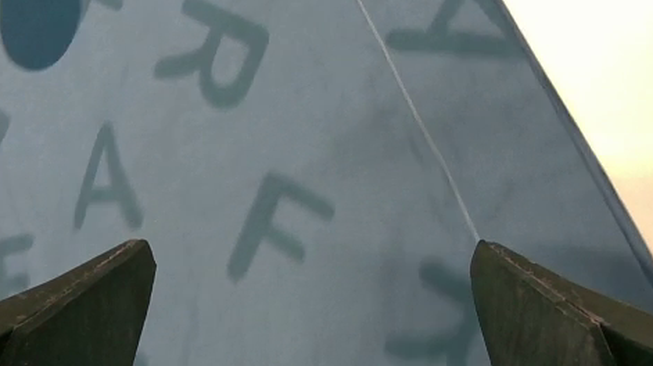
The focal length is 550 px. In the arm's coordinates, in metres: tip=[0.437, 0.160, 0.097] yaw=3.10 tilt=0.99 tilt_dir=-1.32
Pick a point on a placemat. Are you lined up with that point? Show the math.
Placemat: at (258, 122)
Spot straight below the gripper: (397, 238)
Gap right in the image ≈ -0.066 m
Gap up in the image ≈ 0.053 m
Image right, in the arm's axes = (cos(yaw), sin(yaw)) = (cos(3.10), sin(3.10)) = (-0.999, 0.042)
Image up, in the arm's axes = (-sin(yaw), cos(yaw)) = (-0.042, -0.999)
Move = gap right × image right + gap up × image up = -0.066 × (-0.999, 0.042) + 0.053 × (-0.042, -0.999) = (0.064, -0.056) m
New position = tip + move = (0.437, 0.160) + (0.064, -0.056) = (0.501, 0.104) m
Distance to move = √(0.064² + (-0.056)²) = 0.085 m
Lined up (within 0.02 m)? 0.085 ≥ 0.02, so no
